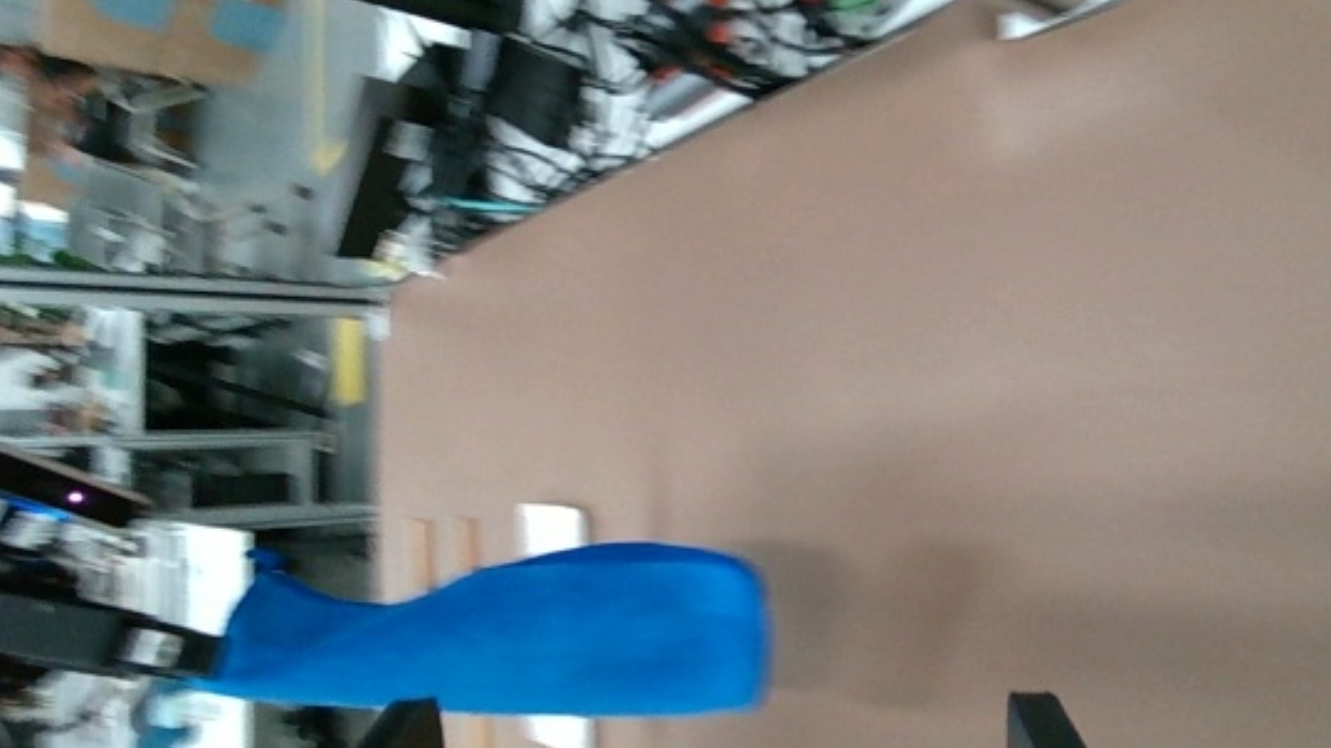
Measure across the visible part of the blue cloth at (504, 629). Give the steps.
Physical span ≈ 28.4 cm
Edges: (228, 629), (766, 629)
Span in the image = 766 − 228 = 538 px
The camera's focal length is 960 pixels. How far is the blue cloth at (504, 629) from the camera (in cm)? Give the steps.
Depth = focal length × physical span ÷ span in the image = 960 × 28.4 ÷ 538 = 50.7 cm
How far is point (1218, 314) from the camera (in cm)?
47.2
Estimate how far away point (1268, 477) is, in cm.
45.2
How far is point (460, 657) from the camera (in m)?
0.503
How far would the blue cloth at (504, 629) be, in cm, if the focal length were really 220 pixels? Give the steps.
Depth = focal length × physical span ÷ span in the image = 220 × 28.4 ÷ 538 = 11.6 cm
